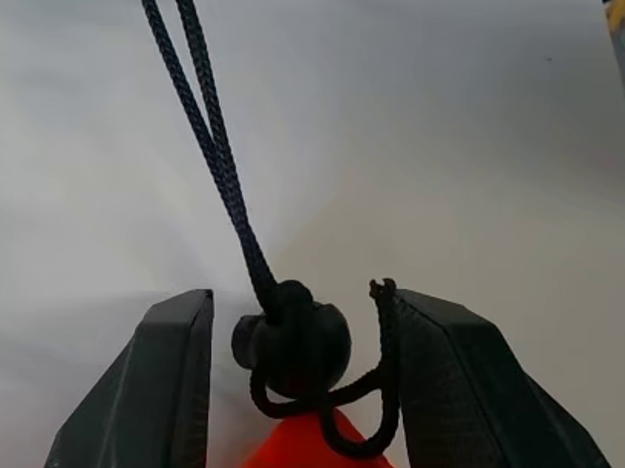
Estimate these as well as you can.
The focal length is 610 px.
For the surface at (581, 432) versus the surface at (14, 213), closer to the camera is the surface at (581, 432).
The distance of the surface at (25, 357) from the surface at (14, 213) is about 3 centimetres.
The surface at (25, 357) appears at a camera distance of 10 centimetres.
Looking through the camera, the surface at (20, 282) is about 10 centimetres away.
From the viewpoint of this photo, the surface at (3, 326) is 10 centimetres away.
The surface at (32, 199) is at a depth of 11 centimetres.
